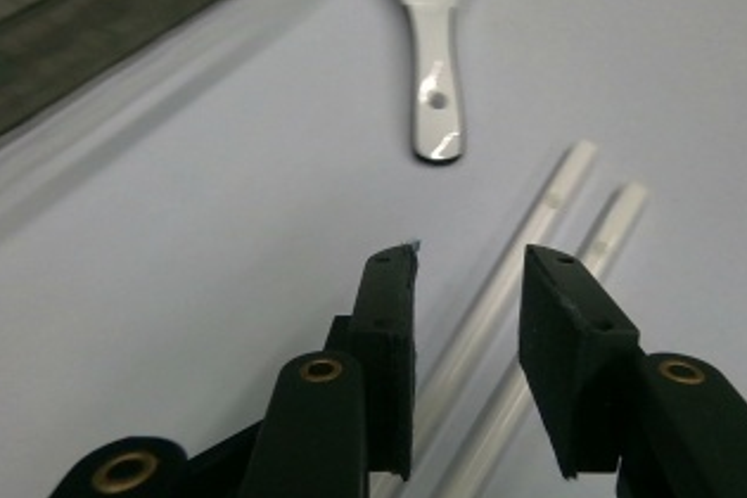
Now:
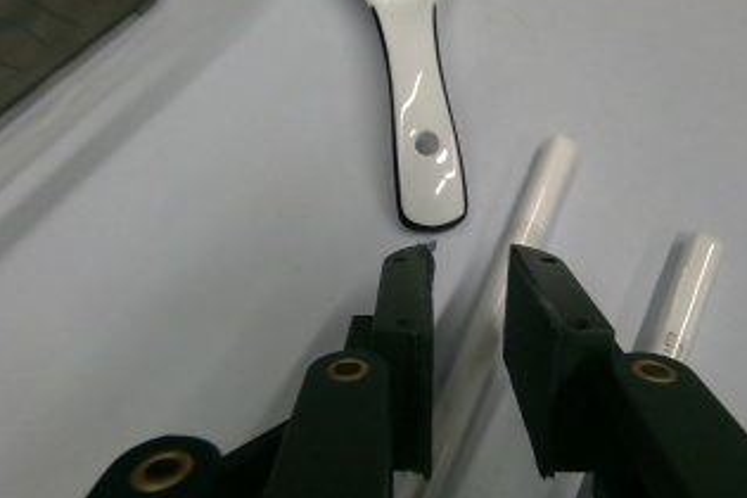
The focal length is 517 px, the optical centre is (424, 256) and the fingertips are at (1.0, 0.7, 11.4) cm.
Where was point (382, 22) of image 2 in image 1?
[412, 17]
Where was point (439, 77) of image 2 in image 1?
[452, 60]
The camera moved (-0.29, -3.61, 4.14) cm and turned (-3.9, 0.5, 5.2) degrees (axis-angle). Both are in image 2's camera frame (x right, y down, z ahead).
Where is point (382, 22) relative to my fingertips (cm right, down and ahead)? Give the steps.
Match in image 1: (412, 17)
Lens distortion: small
With the camera's turn undone = (412, 17) rotated by (3.9, -0.5, -5.2) degrees = (383, -25)
Disparity in y = -25 - 22 = -47 px
Pixels from centre = -25 - 256 = -281 px
Depth = (focal length * move down - pixels from centre * move ahead) / disparity = (517 * (-3.61) - (-281) * 4.14) / (-47) = (-1866.37 - (-1163.34)) / (-47) = -703.03 / (-47) = 15.0 cm
Right of the camera = (x - centre x) * depth / focal length = (382 - 424) * 15.0 / 517 = -1.2 cm
Down from the camera = (y - centre y) * depth / focal length = (22 - 256) * 15.0 / 517 = -6.8 cm
Offset = (right, down, depth) - fingertips = (-1.2, -6.8, 15.0) - (1.0, 0.7, 11.4) = (-2.2, -7.5, 3.6) cm
Between the fingers? no
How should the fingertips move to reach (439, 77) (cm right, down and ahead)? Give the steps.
Match in image 1: (452, 60)
Lens distortion: small
With the camera's turn undone = (452, 60) rotated by (3.9, -0.5, -5.2) degrees = (428, 17)
Disparity in y = 17 - 77 = -60 px
Pixels from centre = 17 - 256 = -239 px
Depth = (focal length * move down - pixels from centre * move ahead) / disparity = (517 * (-3.61) - (-239) * 4.14) / (-60) = (-1866.37 - (-989.46)) / (-60) = -876.91 / (-60) = 14.6 cm
Right of the camera = (x - centre x) * depth / focal length = (439 - 424) * 14.6 / 517 = 0.4 cm
Down from the camera = (y - centre y) * depth / focal length = (77 - 256) * 14.6 / 517 = -5.1 cm
Offset = (right, down, depth) - fingertips = (0.4, -5.1, 14.6) - (1.0, 0.7, 11.4) = (-0.6, -5.8, 3.2) cm
Between the fingers? no
